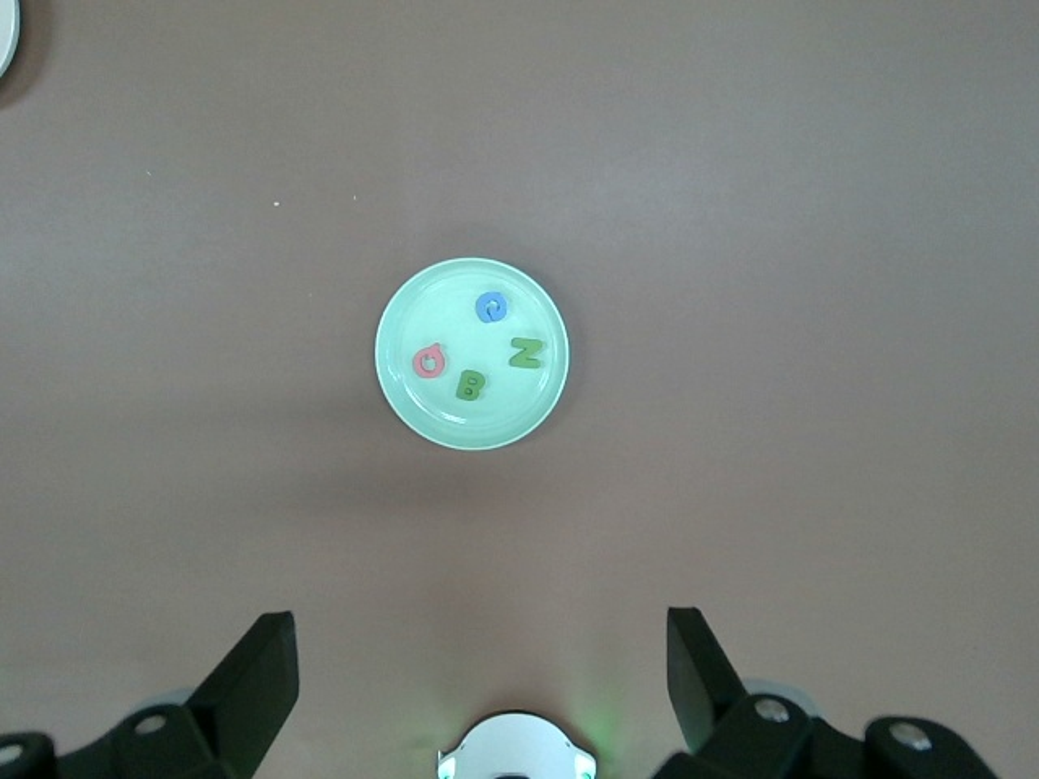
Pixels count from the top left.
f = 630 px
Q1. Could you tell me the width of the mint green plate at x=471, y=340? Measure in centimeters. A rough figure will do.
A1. 20

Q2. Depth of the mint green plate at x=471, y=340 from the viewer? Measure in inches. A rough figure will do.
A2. 26

